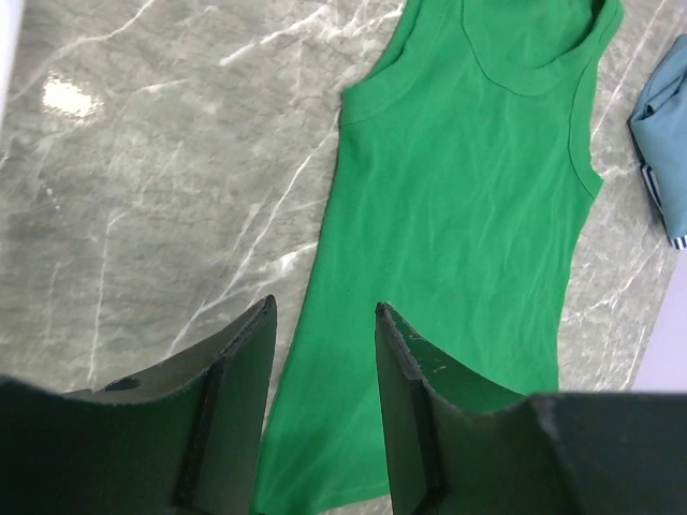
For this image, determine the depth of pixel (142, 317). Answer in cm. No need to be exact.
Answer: 25 cm
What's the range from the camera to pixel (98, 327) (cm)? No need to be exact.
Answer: 24 cm
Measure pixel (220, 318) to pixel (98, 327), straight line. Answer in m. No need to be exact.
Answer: 0.07 m
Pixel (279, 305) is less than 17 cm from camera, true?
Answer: No
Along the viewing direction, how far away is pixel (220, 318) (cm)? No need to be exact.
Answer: 28 cm
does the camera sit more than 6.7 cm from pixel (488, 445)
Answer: No
